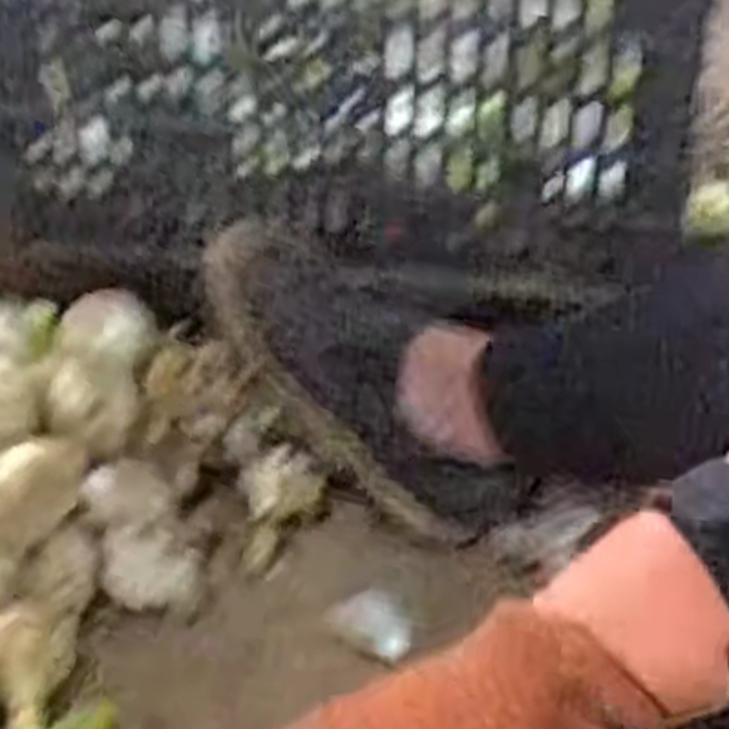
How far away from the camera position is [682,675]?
333 mm

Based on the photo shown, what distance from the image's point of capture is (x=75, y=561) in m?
0.70

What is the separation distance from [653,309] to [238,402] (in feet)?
0.88

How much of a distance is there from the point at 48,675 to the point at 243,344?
0.667 feet

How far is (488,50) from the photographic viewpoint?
0.71m

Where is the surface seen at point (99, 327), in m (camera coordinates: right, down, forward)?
(-0.156, -0.021, 0.800)

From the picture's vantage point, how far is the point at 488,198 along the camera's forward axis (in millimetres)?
785

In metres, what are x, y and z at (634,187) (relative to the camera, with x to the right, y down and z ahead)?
(0.160, -0.105, 0.771)

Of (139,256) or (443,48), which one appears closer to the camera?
(443,48)

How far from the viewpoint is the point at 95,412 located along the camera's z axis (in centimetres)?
74.6

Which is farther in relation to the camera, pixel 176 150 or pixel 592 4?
pixel 176 150

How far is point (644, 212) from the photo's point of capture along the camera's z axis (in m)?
0.78

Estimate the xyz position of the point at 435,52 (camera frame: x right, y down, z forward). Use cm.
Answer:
(3.9, -16.8, 71.6)

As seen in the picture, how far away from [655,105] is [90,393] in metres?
0.35

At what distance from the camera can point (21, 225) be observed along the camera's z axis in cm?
81.4

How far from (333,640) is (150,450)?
0.16 metres

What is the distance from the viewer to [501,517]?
2.491 ft

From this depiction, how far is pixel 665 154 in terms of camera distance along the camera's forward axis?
0.76 m

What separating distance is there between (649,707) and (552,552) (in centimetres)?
42.7

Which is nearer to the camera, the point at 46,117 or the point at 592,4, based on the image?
the point at 592,4

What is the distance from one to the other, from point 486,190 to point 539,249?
0.05m
